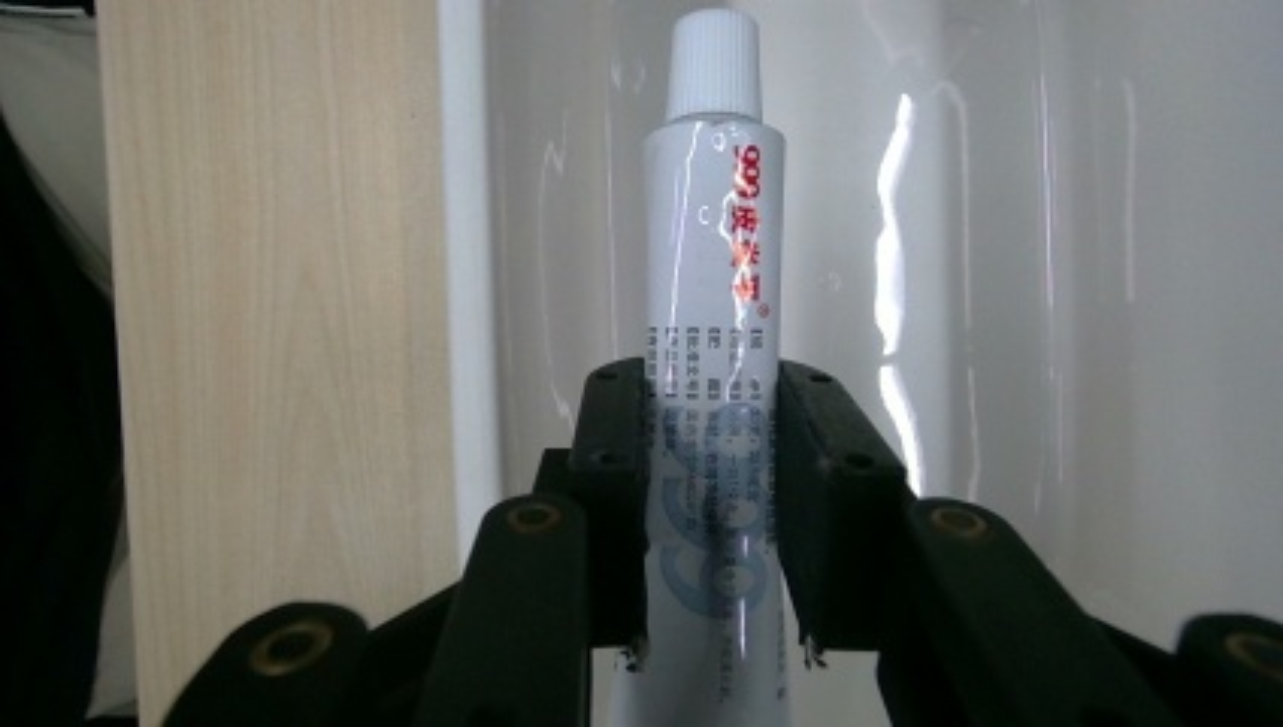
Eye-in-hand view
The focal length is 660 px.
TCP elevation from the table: 0.120 metres
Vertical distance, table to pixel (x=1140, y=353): 0.000 metres
